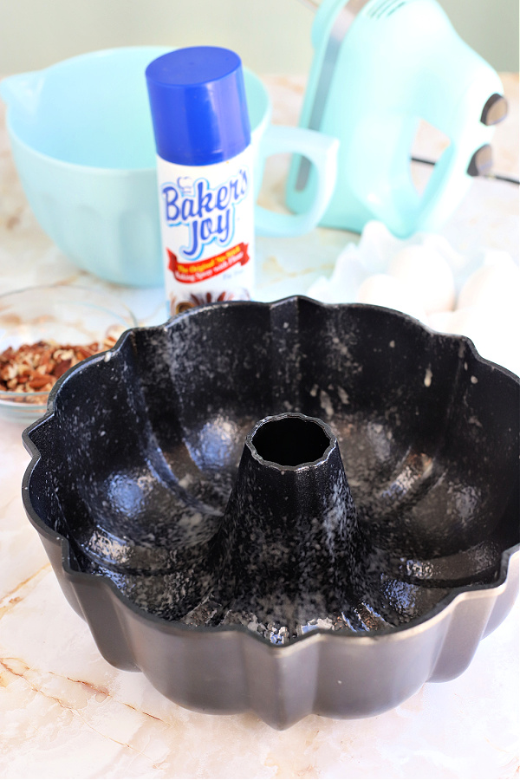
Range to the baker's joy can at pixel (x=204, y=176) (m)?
Somewhere near 0.661 meters.
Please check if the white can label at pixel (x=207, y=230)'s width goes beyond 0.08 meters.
nope
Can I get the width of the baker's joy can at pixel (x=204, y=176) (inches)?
Roughly 2.0 inches.
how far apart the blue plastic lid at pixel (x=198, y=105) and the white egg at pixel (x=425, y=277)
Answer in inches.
Just about 7.5 inches.
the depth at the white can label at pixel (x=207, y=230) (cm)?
68.5 centimeters or so.
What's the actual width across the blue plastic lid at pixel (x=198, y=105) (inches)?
The blue plastic lid at pixel (x=198, y=105): about 2.0 inches.
